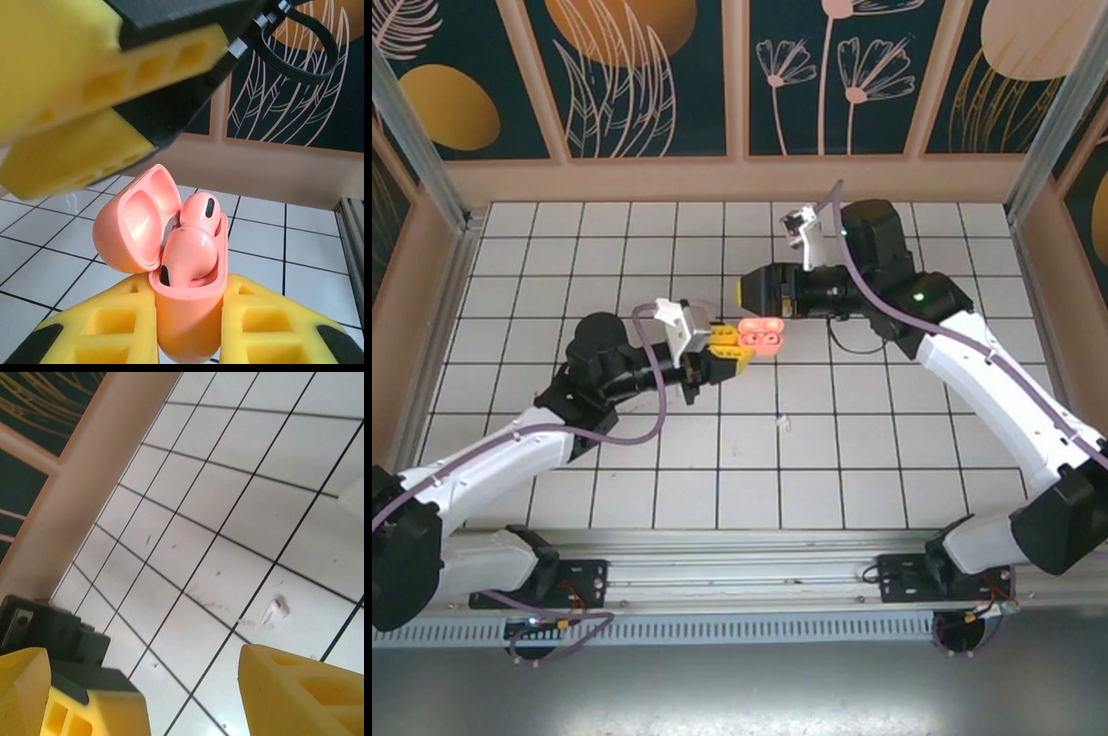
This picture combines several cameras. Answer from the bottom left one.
the tiny white earbud seen at 274,607 side relative to gripper (left/right)	right
range to the tiny white earbud seen at 274,607	0.378m
